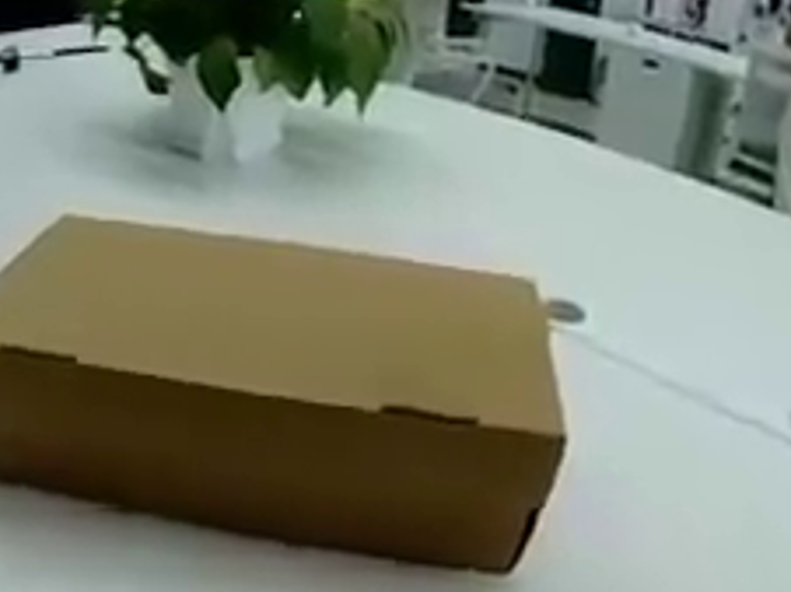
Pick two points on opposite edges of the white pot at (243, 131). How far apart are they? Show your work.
True size ≈ 14.5 cm
Edge pixels: (162, 111), (280, 125)
Apparent size = √((280 − 162)² + (125 − 111)²) = 119 px
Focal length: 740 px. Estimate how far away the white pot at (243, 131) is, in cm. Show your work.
Distance from the camera = focal length × true size ÷ apparent size = 740 × 14.5 ÷ 119 = 90.2 cm
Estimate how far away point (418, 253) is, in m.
0.659
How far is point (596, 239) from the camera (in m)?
0.729
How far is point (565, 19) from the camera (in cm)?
335.7
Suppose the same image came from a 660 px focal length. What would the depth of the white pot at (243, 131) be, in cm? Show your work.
Distance from the camera = focal length × true size ÷ apparent size = 660 × 14.5 ÷ 119 = 80.4 cm
